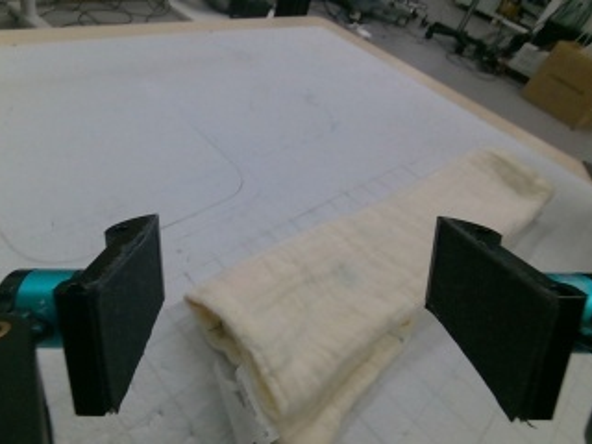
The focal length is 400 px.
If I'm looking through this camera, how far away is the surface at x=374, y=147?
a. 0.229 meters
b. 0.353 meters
b
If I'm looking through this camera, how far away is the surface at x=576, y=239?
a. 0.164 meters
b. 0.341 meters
b
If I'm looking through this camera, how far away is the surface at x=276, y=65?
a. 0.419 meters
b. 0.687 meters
a
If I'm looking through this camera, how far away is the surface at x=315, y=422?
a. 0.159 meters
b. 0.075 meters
a
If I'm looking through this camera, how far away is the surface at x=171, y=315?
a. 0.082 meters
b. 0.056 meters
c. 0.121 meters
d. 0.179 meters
d
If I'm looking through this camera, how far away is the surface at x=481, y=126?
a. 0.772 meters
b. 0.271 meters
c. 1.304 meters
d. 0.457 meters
d
